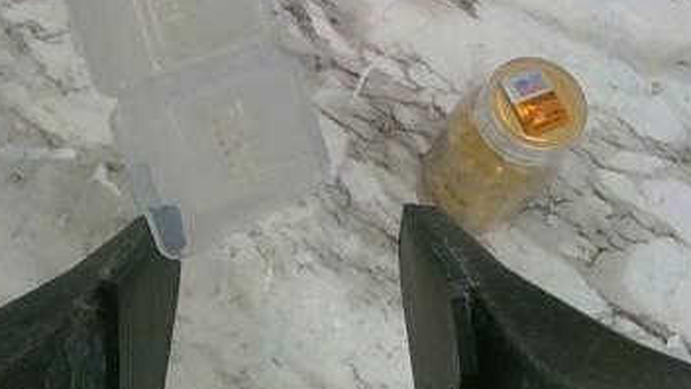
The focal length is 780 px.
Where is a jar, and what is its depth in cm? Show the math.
Position in the image: (507, 138)
Edge pixels: (456, 109), (554, 174)
Size in pixels = sqrt((554 - 456)**2 + (174 - 109)**2) = 118 px
True size ~ 4.6 cm
Depth = focal length * true size / size in pixels = 780 * 4.6 / 118 = 30.4 cm
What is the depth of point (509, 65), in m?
0.29
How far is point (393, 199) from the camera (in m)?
0.37
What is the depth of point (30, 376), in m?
0.07
